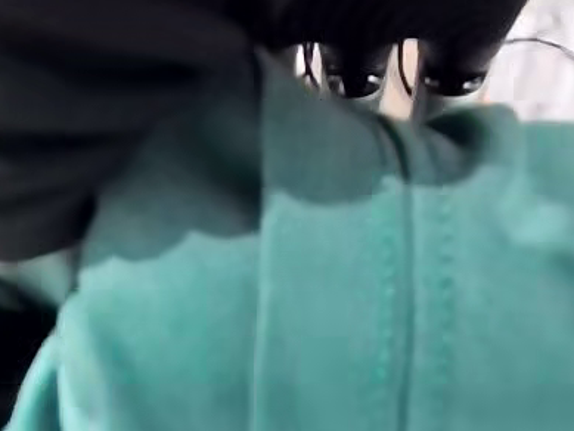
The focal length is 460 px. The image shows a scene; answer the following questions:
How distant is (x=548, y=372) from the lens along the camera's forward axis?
61 mm

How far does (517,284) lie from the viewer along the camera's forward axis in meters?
0.065

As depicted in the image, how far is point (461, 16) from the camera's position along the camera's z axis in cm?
8.0

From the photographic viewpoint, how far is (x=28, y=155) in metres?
0.071

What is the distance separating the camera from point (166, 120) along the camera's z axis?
7.7 centimetres

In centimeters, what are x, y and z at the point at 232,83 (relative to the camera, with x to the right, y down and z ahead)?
(-0.8, -2.0, 7.7)

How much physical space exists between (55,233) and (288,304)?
0.147 ft

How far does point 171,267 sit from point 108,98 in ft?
0.078

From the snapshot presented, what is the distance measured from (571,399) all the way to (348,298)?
1.40 inches

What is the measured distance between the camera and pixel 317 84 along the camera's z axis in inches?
4.73

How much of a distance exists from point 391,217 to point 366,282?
0.034 feet

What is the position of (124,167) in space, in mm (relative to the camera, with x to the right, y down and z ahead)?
(-25, -7, 78)

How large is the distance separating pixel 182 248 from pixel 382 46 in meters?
0.050

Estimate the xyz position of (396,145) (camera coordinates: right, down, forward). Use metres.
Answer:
(0.017, -0.011, 0.073)

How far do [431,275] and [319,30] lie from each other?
0.045 metres

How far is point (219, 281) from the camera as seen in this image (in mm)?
71

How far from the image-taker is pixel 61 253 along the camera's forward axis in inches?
3.50

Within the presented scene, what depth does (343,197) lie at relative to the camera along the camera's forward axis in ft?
0.235
